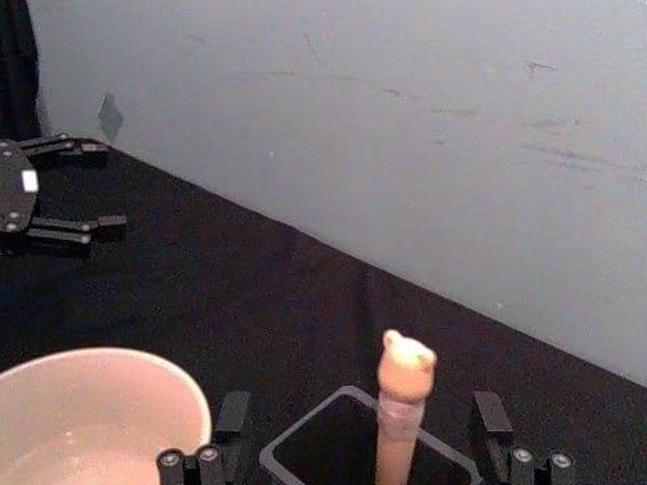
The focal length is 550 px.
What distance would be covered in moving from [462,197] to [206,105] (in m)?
0.347

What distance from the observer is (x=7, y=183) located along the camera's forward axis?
35.7 cm

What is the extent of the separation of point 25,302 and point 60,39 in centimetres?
53.6

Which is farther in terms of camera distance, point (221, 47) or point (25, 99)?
point (25, 99)

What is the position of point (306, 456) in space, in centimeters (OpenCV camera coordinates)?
(-0.6, 8.3, 21.0)

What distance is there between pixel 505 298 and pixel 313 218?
0.225 meters

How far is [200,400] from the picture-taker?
280 mm

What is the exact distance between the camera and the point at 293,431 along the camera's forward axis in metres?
0.200

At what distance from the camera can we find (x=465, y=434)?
361mm

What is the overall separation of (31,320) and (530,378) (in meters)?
0.400

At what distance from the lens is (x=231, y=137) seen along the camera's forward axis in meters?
0.648

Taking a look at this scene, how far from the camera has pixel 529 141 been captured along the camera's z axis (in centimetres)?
41.9

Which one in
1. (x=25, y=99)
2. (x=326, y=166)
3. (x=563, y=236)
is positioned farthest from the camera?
(x=25, y=99)

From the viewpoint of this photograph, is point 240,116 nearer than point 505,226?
No

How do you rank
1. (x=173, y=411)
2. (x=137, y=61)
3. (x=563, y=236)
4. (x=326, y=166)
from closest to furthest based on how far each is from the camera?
1. (x=173, y=411)
2. (x=563, y=236)
3. (x=326, y=166)
4. (x=137, y=61)

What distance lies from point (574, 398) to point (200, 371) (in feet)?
0.906

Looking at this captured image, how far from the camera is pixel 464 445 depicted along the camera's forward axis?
35.3 centimetres

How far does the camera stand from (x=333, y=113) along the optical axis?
53.5 centimetres

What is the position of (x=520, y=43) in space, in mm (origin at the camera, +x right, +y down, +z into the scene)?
(147, -149, 398)

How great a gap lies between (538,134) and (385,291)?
0.636 ft

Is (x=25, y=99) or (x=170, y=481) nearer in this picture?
(x=170, y=481)

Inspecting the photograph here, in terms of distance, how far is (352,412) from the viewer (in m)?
0.220

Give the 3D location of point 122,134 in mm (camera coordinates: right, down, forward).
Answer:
(-298, -161, 809)
